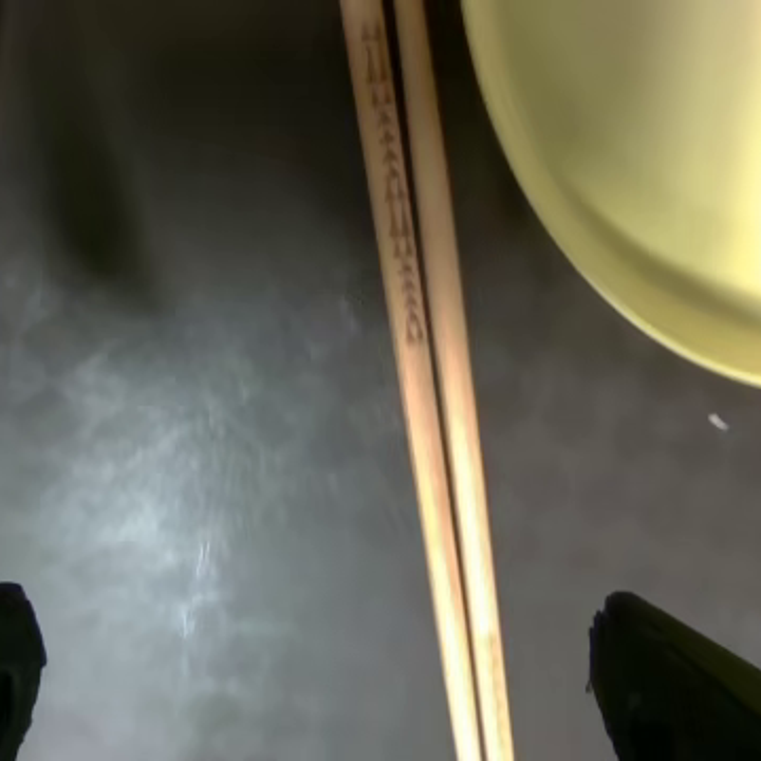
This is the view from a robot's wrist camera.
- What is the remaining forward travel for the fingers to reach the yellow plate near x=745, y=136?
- 8 centimetres.
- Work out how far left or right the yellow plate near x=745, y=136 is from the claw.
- 9 centimetres right.
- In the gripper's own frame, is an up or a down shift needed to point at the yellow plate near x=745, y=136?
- Up.
